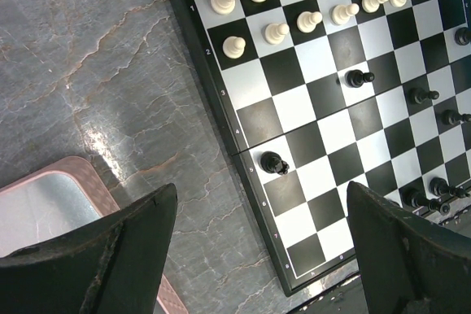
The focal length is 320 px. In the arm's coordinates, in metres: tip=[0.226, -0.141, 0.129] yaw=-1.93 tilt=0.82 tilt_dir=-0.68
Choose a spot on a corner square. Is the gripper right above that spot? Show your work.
Corner square: at (257, 117)
Where the gripper would land: (214, 158)
Error right in the image ≈ 0.031 m
Error up in the image ≈ 0.033 m
Image right, in the arm's axes = (cos(yaw), sin(yaw)) = (cos(-1.93), sin(-1.93)) = (-0.352, -0.936)
Image up, in the arm's axes = (-sin(yaw), cos(yaw)) = (0.936, -0.352)
Move = error right * image right + error up * image up = 0.031 * (-0.352, -0.936) + 0.033 * (0.936, -0.352) = (0.020, -0.041) m
Target = tip + move = (0.226, -0.141) + (0.020, -0.041) = (0.246, -0.182) m
Distance to move = sqrt(0.020^2 + (-0.041)^2) = 0.046 m
Lined up (within 0.02 m)? 0.046 >= 0.02, so no
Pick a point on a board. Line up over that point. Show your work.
Board: at (281, 98)
Where the gripper would land: (214, 158)
Error right in the image ≈ 0.051 m
Error up in the image ≈ 0.048 m
Image right, in the arm's axes = (cos(yaw), sin(yaw)) = (cos(-1.93), sin(-1.93)) = (-0.352, -0.936)
Image up, in the arm's axes = (-sin(yaw), cos(yaw)) = (0.936, -0.352)
Move = error right * image right + error up * image up = 0.051 * (-0.352, -0.936) + 0.048 * (0.936, -0.352) = (0.027, -0.065) m
Target = tip + move = (0.226, -0.141) + (0.027, -0.065) = (0.253, -0.206) m
Distance to move = sqrt(0.027^2 + (-0.065)^2) = 0.070 m
Lined up already (within 0.02 m)? 0.070 >= 0.02, so no
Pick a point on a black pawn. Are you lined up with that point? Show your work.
Black pawn: at (272, 163)
Where the gripper would land: (214, 158)
Error right in the image ≈ 0.039 m
Error up in the image ≈ -0.002 m
Image right, in the arm's axes = (cos(yaw), sin(yaw)) = (cos(-1.93), sin(-1.93)) = (-0.352, -0.936)
Image up, in the arm's axes = (-sin(yaw), cos(yaw)) = (0.936, -0.352)
Move = error right * image right + error up * image up = 0.039 * (-0.352, -0.936) + (-0.002) * (0.936, -0.352) = (-0.016, -0.036) m
Target = tip + move = (0.226, -0.141) + (-0.016, -0.036) = (0.210, -0.177) m
Distance to move = sqrt((-0.016)^2 + (-0.036)^2) = 0.039 m
Lined up (within 0.02 m)? 0.039 >= 0.02, so no
